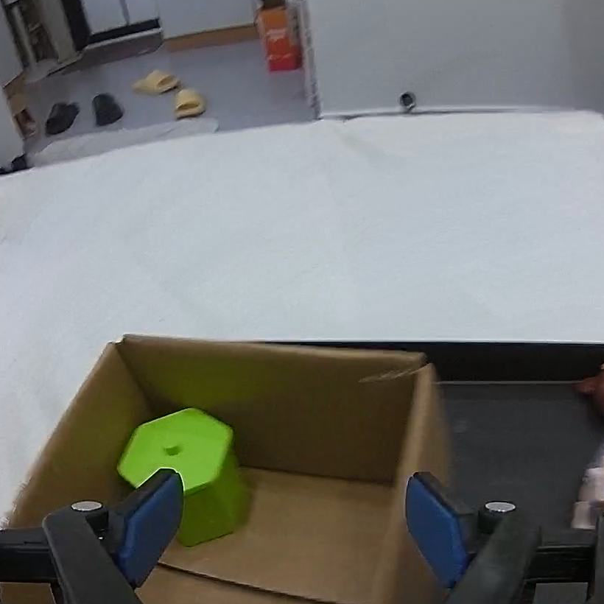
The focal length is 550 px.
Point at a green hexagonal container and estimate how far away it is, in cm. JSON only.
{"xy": [188, 442], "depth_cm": 25.1}
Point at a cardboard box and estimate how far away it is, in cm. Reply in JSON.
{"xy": [283, 50], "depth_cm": 190.9}
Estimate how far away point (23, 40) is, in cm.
251.0
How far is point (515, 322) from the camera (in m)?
0.356
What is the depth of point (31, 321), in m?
0.432
